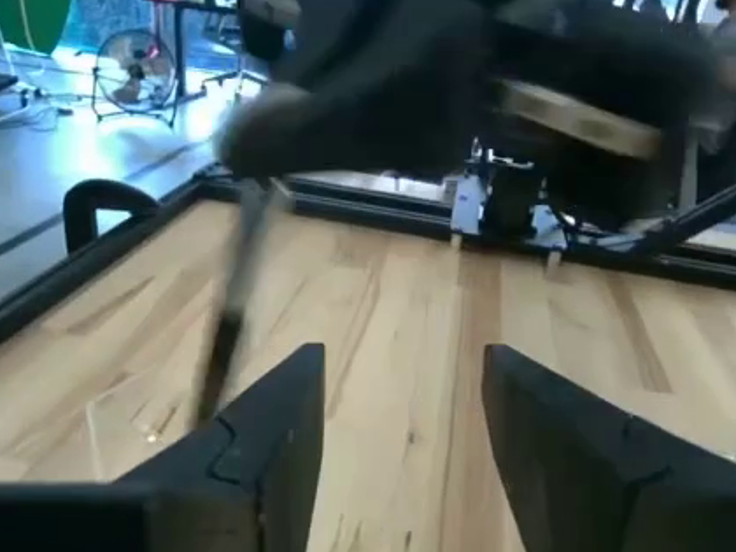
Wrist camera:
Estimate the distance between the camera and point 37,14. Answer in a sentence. The camera is 372.7 cm from point 37,14.
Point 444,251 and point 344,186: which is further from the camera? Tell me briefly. Probably point 344,186.
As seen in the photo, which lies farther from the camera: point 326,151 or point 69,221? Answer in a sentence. Point 69,221, it's more distant.
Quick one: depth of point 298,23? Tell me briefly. Looks like 17.6 cm.
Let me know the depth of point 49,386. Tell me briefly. About 37.2 cm.
